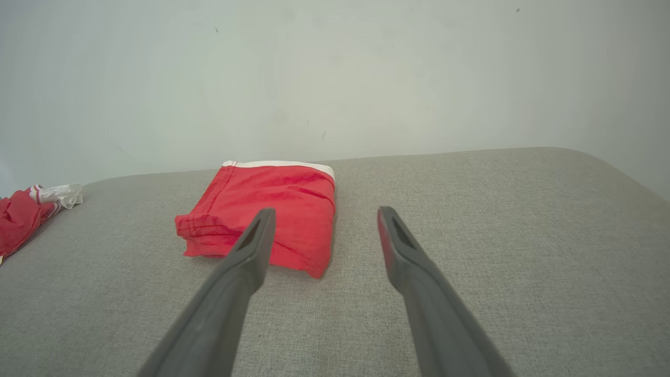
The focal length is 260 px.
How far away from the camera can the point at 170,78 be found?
0.58 meters

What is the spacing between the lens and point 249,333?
20.7 cm

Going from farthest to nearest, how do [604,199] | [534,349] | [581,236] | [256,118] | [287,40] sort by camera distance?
[256,118] > [287,40] > [604,199] > [581,236] > [534,349]

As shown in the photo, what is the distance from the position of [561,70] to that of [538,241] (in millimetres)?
428

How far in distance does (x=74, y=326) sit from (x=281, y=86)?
1.688 ft

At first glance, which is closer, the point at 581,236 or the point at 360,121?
the point at 581,236

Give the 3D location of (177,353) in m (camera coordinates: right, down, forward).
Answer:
(-0.036, 0.033, 0.057)

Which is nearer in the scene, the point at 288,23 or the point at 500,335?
the point at 500,335

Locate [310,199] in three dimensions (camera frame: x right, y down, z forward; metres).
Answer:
(-0.027, -0.010, 0.278)

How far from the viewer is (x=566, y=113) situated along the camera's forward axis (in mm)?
495

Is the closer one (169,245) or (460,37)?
(169,245)

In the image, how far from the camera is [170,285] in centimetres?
25.5

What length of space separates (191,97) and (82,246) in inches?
16.12

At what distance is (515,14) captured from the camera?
1.402 ft

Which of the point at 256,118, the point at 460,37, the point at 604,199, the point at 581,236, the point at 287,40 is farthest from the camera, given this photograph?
the point at 256,118

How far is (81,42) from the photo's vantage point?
0.56 meters

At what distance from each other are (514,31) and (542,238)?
0.41 m

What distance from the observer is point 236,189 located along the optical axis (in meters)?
0.31

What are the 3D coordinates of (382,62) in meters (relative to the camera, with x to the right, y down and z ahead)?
(0.093, -0.289, 0.501)

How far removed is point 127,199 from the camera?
1.413 ft

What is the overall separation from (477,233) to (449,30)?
1.337 ft

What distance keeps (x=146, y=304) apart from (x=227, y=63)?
0.51 meters

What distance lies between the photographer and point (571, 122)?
1.645ft
